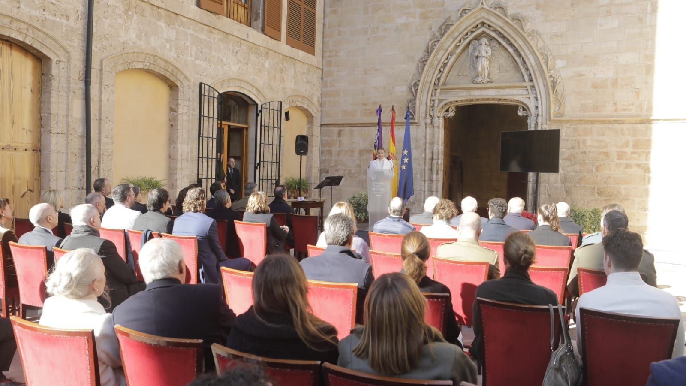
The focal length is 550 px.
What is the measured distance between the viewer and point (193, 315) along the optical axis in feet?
7.91

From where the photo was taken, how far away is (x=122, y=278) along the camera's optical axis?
3566 millimetres

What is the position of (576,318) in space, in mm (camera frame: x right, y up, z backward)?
(1064, -574, -2518)

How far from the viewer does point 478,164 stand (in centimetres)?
1706

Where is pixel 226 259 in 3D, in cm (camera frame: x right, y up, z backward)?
(-102, -58, -481)

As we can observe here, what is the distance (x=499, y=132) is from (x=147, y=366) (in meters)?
16.2

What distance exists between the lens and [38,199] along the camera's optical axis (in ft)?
24.9

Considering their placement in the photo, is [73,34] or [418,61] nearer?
[73,34]

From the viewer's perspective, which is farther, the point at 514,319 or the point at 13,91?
the point at 13,91

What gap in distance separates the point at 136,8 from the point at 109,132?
1.95 meters

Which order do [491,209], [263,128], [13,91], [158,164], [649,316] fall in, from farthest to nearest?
[263,128], [158,164], [13,91], [491,209], [649,316]

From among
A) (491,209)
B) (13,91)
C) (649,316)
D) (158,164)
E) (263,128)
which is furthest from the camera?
(263,128)

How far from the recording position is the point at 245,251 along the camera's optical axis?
535 cm

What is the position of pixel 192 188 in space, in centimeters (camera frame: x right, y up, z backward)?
(-139, 4, -509)

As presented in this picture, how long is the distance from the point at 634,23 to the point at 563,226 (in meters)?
6.49

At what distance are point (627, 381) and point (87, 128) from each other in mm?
7459

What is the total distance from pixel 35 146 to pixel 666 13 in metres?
10.7

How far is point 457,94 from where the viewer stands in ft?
38.9

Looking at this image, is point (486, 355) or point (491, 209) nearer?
point (486, 355)

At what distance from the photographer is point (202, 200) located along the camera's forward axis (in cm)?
479

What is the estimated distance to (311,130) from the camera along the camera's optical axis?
1319 centimetres

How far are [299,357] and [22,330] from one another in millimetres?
1072

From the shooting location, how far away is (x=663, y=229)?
33.5ft
